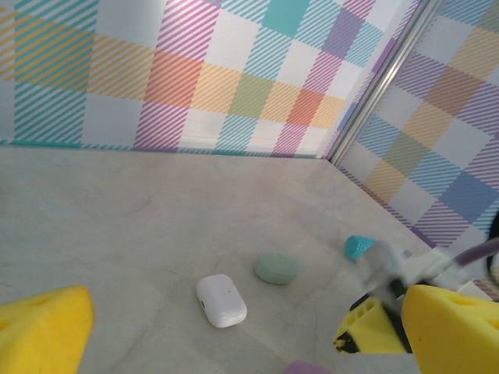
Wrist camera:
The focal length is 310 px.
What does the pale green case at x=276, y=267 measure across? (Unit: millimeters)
Approximately 63 millimeters
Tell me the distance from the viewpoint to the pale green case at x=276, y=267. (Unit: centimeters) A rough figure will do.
Approximately 41 centimeters
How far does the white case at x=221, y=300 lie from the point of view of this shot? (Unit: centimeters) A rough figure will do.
Approximately 32 centimeters
